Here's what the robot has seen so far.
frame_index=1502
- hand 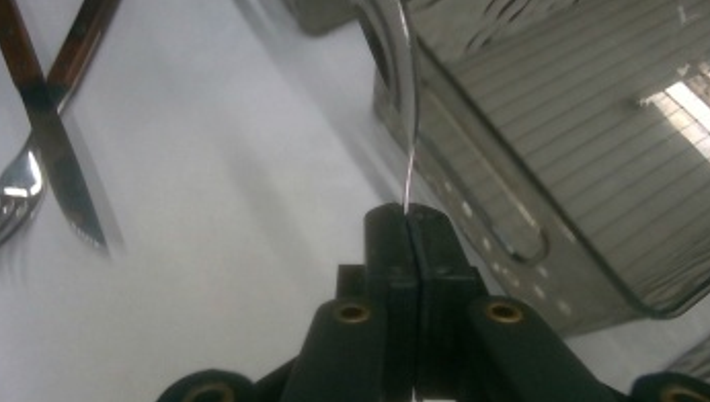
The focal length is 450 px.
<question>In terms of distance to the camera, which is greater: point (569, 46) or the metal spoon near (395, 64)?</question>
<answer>point (569, 46)</answer>
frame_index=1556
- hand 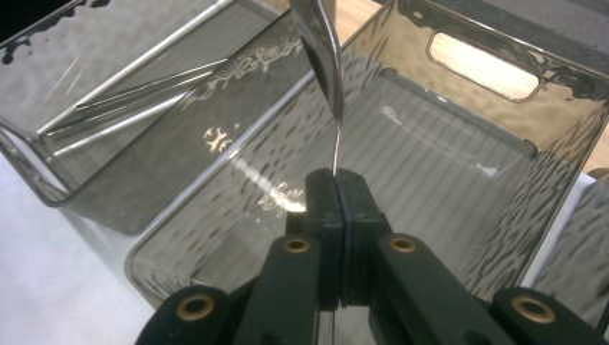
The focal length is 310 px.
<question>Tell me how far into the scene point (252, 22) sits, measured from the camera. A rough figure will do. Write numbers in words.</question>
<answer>thirty-three centimetres</answer>
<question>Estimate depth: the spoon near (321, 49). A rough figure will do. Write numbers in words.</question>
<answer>ten centimetres</answer>
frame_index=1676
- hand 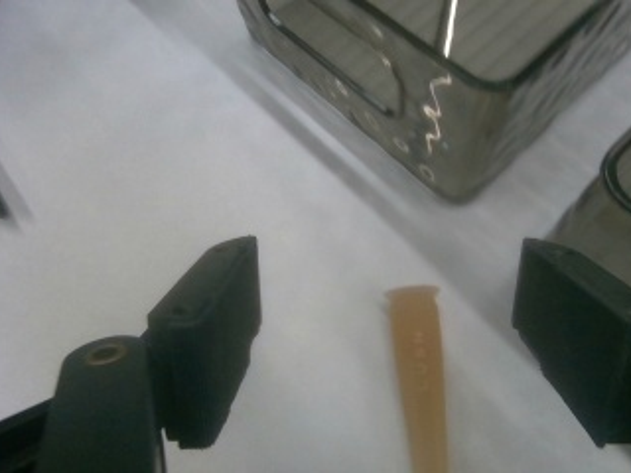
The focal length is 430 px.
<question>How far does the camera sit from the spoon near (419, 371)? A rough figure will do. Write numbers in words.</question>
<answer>fifteen centimetres</answer>
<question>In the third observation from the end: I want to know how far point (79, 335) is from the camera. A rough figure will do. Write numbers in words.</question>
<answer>nineteen centimetres</answer>
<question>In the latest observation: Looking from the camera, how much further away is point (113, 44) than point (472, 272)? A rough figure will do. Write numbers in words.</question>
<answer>eight centimetres</answer>
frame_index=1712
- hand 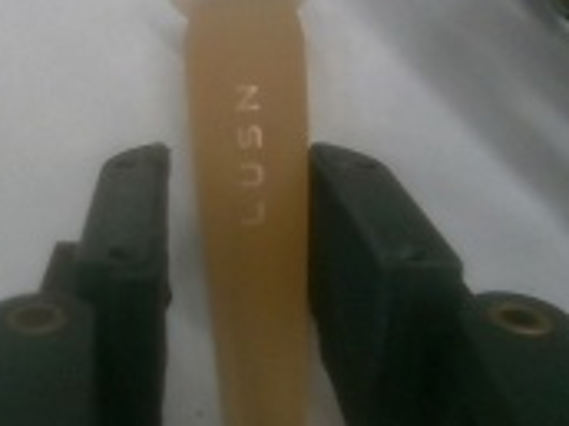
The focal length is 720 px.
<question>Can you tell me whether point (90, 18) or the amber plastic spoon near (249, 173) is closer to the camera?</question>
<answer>the amber plastic spoon near (249, 173)</answer>
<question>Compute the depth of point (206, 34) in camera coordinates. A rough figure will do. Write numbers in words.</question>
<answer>nine centimetres</answer>
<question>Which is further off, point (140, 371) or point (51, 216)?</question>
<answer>point (51, 216)</answer>
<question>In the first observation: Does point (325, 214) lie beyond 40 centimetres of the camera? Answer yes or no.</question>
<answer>no</answer>
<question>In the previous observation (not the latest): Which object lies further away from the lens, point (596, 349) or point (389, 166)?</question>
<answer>point (389, 166)</answer>
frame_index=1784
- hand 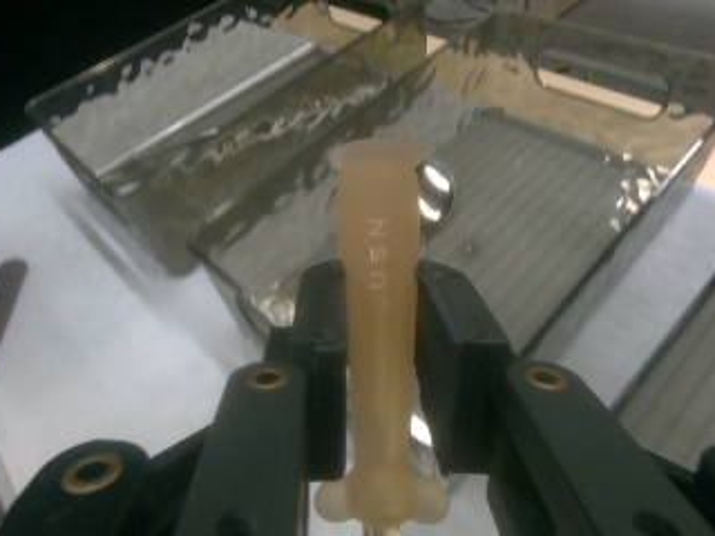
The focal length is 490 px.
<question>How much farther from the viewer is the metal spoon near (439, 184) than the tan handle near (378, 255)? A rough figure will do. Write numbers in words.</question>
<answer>twenty-four centimetres</answer>
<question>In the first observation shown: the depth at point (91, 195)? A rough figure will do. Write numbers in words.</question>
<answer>twenty-two centimetres</answer>
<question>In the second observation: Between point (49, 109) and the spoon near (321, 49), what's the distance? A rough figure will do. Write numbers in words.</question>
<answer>twenty-nine centimetres</answer>
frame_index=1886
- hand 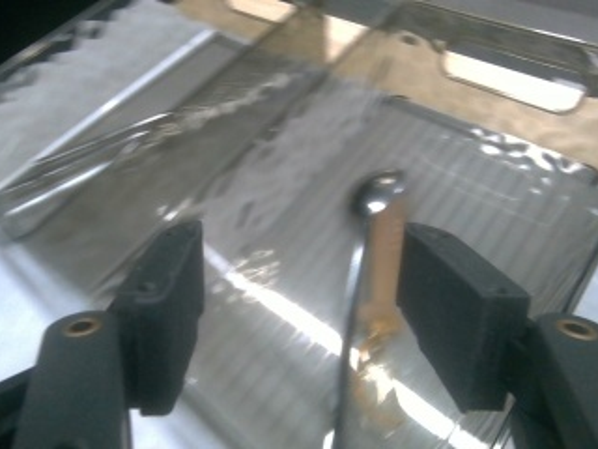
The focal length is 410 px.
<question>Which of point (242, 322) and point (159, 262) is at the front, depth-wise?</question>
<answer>point (159, 262)</answer>
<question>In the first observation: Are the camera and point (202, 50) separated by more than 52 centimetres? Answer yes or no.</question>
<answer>no</answer>
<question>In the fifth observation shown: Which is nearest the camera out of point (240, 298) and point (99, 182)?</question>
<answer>point (240, 298)</answer>
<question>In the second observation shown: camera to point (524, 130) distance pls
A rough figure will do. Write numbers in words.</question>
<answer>twenty-five centimetres</answer>
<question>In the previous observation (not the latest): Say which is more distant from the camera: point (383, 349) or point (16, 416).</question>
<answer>point (16, 416)</answer>
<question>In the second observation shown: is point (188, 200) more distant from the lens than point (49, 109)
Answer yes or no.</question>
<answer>no</answer>
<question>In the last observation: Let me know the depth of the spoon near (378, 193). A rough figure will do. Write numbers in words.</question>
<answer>twenty-five centimetres</answer>
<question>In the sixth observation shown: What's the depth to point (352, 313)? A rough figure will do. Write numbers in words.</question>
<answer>twenty-three centimetres</answer>
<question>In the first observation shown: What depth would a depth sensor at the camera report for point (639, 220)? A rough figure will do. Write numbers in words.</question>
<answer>twenty-two centimetres</answer>
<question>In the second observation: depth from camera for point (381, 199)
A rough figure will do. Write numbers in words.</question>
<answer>twenty-four centimetres</answer>
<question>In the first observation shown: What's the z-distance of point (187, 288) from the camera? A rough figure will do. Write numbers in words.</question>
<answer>twenty centimetres</answer>
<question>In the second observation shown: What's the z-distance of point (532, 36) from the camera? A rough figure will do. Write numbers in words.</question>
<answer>one hundred twenty-one centimetres</answer>
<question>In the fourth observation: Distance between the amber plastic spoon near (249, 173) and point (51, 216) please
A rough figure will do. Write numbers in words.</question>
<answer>four centimetres</answer>
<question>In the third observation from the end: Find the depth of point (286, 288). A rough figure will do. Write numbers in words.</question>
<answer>nine centimetres</answer>
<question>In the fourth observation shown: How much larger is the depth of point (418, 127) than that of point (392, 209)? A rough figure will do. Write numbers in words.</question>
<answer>four centimetres</answer>
